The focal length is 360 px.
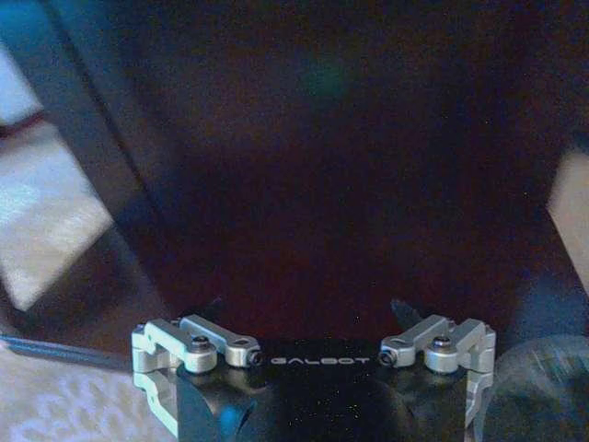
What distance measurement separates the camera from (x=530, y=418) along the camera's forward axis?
0.38 m

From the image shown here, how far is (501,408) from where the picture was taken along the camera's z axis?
1.221 feet

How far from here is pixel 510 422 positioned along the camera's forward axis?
1.241 feet
